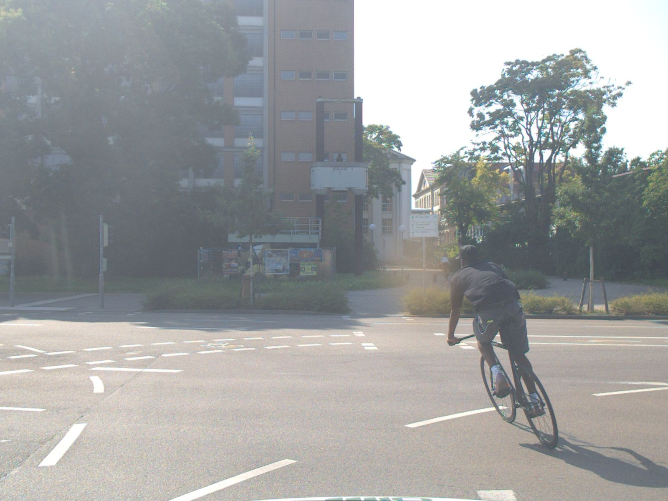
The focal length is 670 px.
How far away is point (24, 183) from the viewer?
108ft

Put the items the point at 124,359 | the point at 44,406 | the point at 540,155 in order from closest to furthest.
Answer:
the point at 44,406 → the point at 124,359 → the point at 540,155

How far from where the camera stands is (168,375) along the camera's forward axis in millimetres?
9704

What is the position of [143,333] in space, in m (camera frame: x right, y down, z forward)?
(-4.58, 1.91, 16.28)

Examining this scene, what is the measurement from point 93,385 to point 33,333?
8.42 meters

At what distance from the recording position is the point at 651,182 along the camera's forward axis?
30.3 meters

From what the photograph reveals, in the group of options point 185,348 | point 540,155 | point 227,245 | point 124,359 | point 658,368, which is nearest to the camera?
point 658,368

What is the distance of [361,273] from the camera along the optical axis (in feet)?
137

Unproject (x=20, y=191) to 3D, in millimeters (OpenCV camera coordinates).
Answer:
(-15956, -2854, 34494)

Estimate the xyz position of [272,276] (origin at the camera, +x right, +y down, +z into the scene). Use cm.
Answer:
(-322, 128, 3539)

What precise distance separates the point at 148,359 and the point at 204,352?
137 cm

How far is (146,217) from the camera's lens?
35806 millimetres

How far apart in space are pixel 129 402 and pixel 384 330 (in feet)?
34.0

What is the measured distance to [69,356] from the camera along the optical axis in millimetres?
12136

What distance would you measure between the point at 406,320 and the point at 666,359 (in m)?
10.3

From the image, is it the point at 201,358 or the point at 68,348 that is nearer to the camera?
the point at 201,358

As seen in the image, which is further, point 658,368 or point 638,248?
point 638,248

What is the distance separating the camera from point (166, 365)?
35.6 feet

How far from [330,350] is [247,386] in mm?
4209

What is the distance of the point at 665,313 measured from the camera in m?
22.3

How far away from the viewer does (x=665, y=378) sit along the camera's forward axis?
30.5 ft

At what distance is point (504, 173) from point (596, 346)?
5046 cm

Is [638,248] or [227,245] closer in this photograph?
[638,248]
